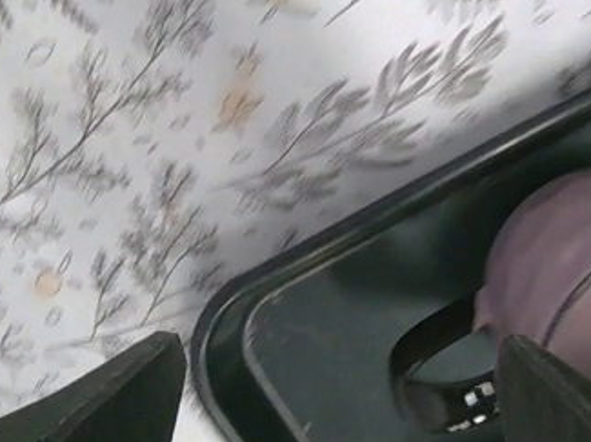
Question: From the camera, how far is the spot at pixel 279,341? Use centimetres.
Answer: Roughly 26.5 centimetres.

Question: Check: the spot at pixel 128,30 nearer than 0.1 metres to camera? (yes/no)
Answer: No.

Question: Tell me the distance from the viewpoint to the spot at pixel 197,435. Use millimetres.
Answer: Roughly 279 millimetres.

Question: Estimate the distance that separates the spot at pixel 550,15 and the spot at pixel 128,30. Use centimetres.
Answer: Roughly 13.9 centimetres.

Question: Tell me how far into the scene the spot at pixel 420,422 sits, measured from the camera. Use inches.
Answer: Roughly 7.5 inches.

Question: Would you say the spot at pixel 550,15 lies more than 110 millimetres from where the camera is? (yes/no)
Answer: Yes.

